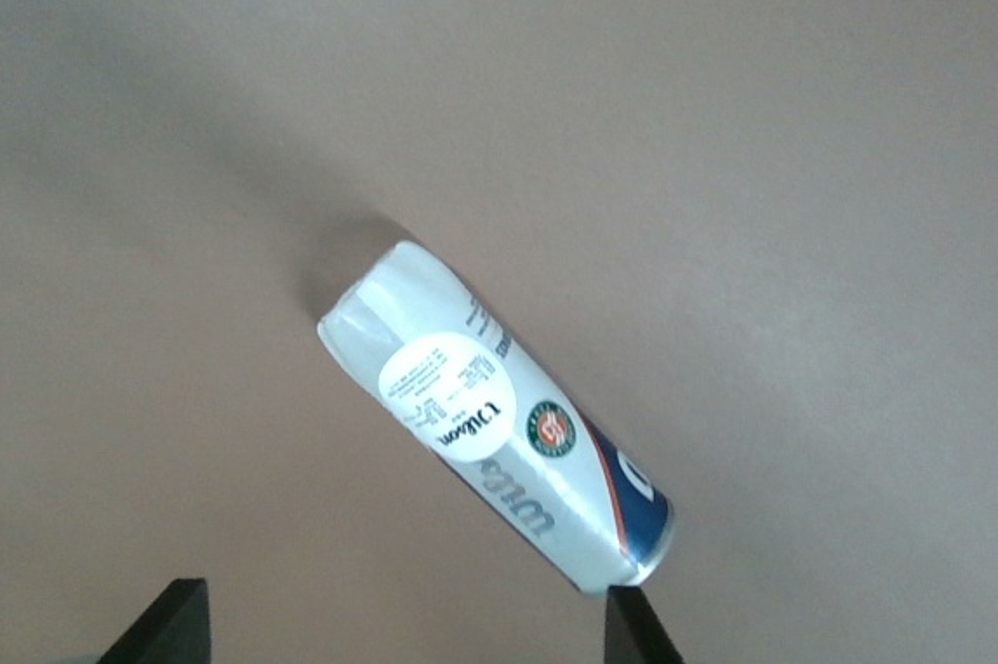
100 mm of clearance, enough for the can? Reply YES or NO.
YES
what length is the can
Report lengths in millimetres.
212
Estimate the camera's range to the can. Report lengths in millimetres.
317
